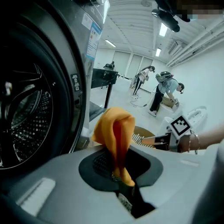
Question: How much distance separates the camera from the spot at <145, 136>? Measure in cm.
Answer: 41.9 cm

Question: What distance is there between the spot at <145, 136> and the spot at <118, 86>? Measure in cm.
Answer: 278.3 cm

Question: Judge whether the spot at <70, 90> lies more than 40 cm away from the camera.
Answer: nope

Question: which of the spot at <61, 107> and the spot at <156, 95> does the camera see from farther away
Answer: the spot at <156, 95>

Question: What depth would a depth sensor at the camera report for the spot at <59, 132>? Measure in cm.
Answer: 20.4 cm

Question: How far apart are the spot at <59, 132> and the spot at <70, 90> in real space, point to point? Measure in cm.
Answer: 15.5 cm

